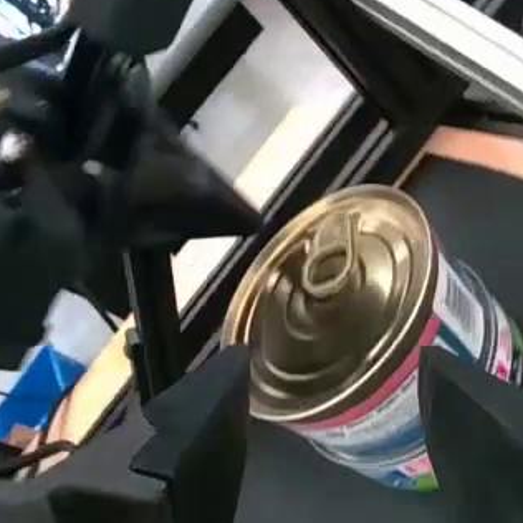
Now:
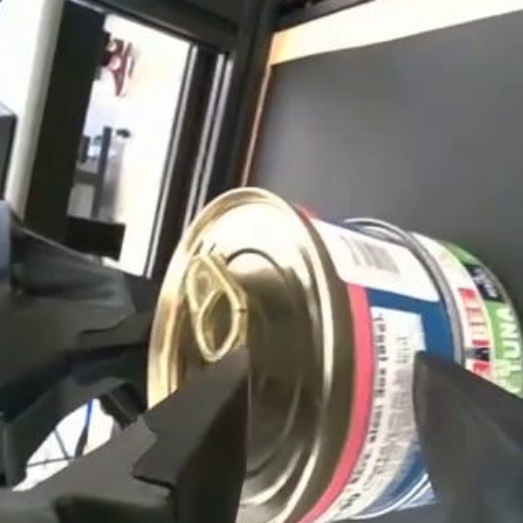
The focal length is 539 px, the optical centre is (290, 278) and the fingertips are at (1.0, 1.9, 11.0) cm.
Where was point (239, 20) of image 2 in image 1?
[417, 102]
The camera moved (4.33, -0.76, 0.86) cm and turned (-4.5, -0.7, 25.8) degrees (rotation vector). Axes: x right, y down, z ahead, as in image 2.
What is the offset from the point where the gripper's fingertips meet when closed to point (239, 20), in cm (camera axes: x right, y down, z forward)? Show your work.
Match in image 1: (417, 102)
Lens distortion: small
With the camera's turn undone = (417, 102) rotated by (4.5, 0.7, -25.8) degrees = (326, 14)
Parallax in x = 326 - 239 = 87 px
Pixels from centre = 326 - 290 = 36 px
Depth = (focal length * move right - pixels from centre * move ahead) / parallax = (539 * 4.33 - 36 * 0.86) / 87 = (2333.87 - 30.96) / 87 = 2302.91 / 87 = 26.5 cm
Right of the camera = (x - centre x) * depth / focal length = (239 - 290) * 26.5 / 539 = -2.5 cm
Down from the camera = (y - centre y) * depth / focal length = (20 - 278) * 26.5 / 539 = -12.7 cm
From the fingertips = (right, down, depth) - fingertips = (-2.5, -12.7, 26.5) - (1.0, 1.9, 11.0) = (-3.5, -14.6, 15.5) cm
Between the fingers? no
